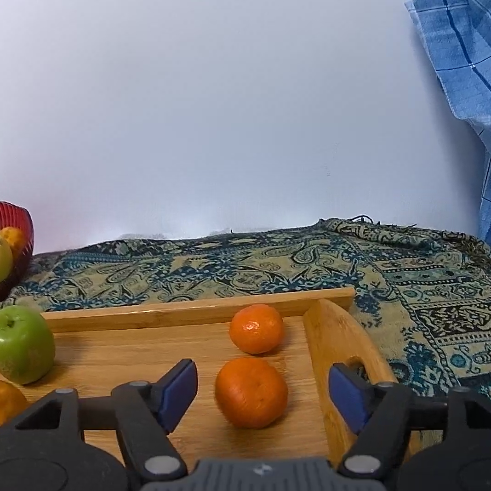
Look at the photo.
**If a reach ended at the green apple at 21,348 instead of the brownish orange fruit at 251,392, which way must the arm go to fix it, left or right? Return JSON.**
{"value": "right"}

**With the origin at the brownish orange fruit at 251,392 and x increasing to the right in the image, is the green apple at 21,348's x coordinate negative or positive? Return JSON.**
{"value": "negative"}

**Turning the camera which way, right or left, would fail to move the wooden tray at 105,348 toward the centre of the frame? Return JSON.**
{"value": "right"}

